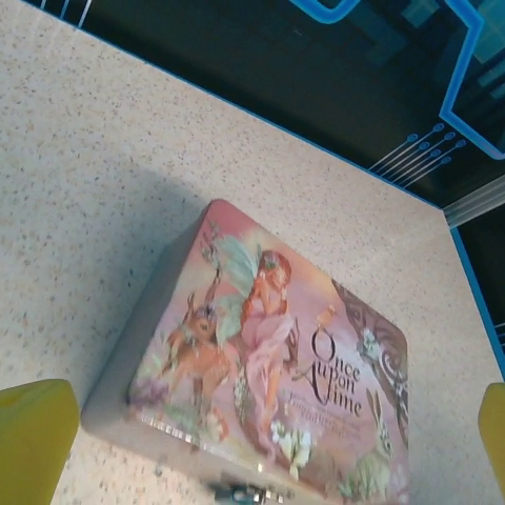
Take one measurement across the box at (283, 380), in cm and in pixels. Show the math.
Actual size ~ 18.3 cm
Edge pixels: (231, 483), (334, 282)
Size in the image = sqrt((334 - 231)**2 + (483 - 282)**2) = 226 px
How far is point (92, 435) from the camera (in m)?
0.276
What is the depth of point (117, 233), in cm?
35.3
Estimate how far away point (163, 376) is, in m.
0.234
